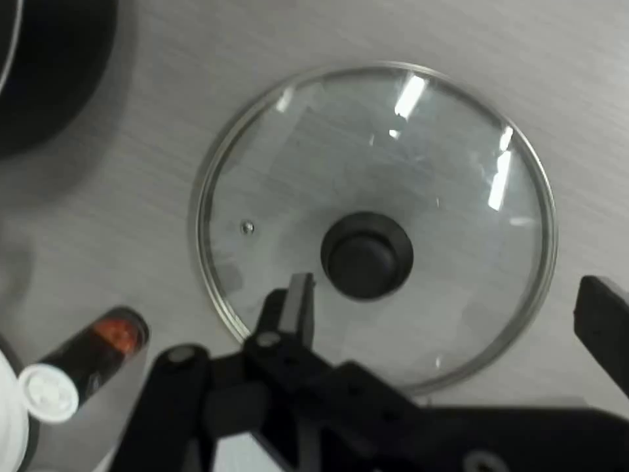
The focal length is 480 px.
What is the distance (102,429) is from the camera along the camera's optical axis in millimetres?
436

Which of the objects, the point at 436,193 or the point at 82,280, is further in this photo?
the point at 82,280

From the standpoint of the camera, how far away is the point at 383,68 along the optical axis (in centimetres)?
30.6

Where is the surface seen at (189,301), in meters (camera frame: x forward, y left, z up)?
(0.383, 0.097, -0.051)

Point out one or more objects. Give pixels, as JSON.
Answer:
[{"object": "round metal-rimmed clear-glass lid", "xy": [417, 191]}]

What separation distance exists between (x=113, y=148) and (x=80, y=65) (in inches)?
2.72

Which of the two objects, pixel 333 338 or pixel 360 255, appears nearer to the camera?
pixel 360 255

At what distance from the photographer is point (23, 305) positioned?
0.415m

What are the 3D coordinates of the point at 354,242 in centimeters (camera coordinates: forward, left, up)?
(28.8, -2.4, -0.4)

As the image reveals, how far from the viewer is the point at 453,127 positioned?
1.008 ft

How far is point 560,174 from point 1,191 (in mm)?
408

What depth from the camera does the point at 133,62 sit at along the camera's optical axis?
0.340m

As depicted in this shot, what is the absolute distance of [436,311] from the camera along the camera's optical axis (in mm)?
344

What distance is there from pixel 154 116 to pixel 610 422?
1.087 ft

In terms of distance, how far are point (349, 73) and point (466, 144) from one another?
89 mm

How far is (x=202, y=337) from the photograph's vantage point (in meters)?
0.389

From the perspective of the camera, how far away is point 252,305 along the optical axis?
1.222ft

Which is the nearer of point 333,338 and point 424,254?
point 424,254
